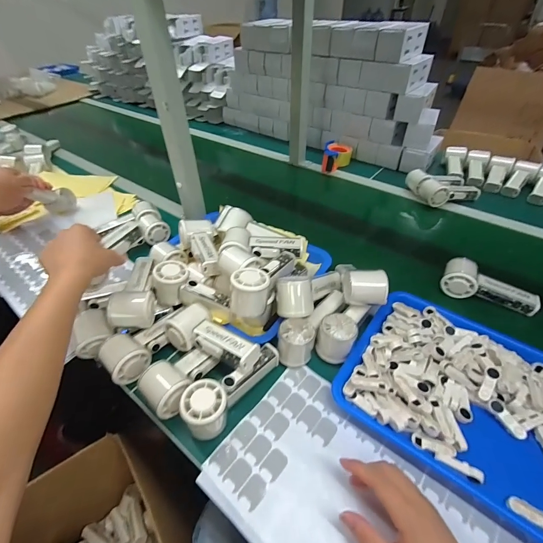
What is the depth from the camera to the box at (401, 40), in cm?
83.0
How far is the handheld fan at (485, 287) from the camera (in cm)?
55.1
